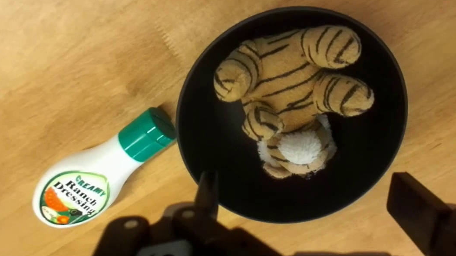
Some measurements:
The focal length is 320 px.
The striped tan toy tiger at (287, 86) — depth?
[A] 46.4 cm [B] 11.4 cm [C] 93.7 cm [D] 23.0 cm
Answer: [D] 23.0 cm
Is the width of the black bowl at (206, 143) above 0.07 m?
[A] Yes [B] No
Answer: [A] Yes
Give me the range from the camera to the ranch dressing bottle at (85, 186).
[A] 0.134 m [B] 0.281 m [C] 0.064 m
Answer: [B] 0.281 m
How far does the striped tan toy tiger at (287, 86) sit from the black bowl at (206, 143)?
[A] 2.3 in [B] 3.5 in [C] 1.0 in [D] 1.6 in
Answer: [B] 3.5 in
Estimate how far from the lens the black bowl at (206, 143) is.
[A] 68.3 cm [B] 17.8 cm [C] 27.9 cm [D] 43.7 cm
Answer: [C] 27.9 cm
